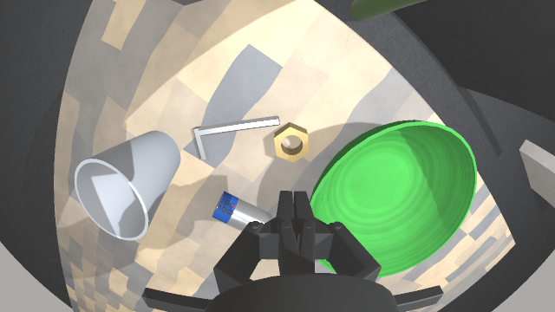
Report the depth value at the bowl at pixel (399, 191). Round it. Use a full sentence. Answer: The bowl at pixel (399, 191) sits 26 centimeters from the camera.
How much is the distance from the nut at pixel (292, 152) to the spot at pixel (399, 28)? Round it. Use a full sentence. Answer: Measured point to point, the nut at pixel (292, 152) and the spot at pixel (399, 28) are 83 centimeters apart.
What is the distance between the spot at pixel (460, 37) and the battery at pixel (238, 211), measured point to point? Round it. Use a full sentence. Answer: The Euclidean distance from the spot at pixel (460, 37) to the battery at pixel (238, 211) measures 78 centimeters.
